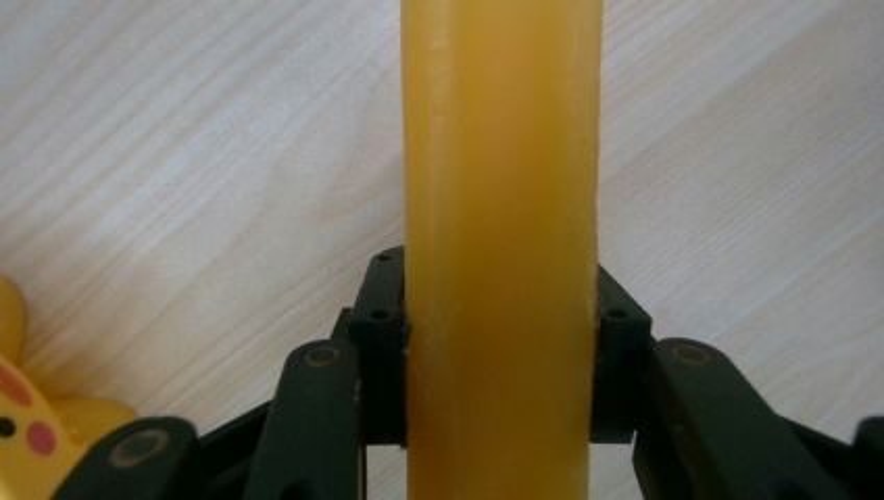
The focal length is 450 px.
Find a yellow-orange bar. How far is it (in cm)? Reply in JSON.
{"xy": [499, 55], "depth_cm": 6.5}
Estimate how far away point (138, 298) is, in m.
0.158
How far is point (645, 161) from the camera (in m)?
0.167
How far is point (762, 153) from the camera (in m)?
0.170
